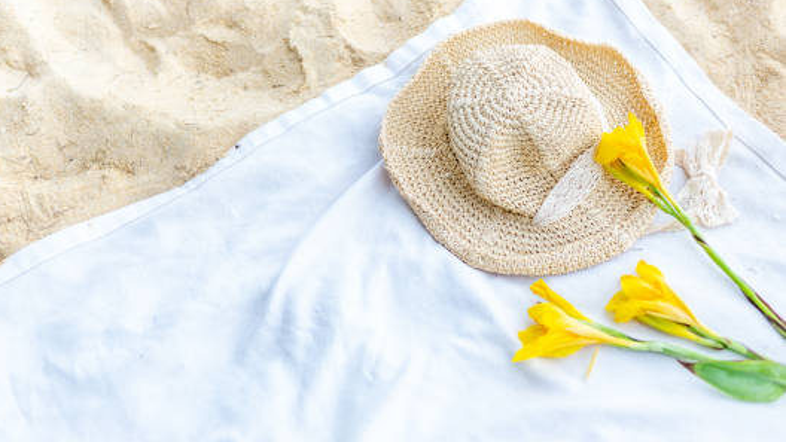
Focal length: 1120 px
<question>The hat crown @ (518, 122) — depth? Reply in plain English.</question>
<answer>I'd say 1.35 m.</answer>
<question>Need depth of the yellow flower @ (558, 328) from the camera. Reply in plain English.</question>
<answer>1.22 m from the camera.</answer>
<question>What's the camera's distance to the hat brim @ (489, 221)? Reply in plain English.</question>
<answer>Around 1.39 m.</answer>
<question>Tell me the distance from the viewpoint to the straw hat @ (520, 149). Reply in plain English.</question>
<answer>Roughly 1.37 m from the viewpoint.</answer>
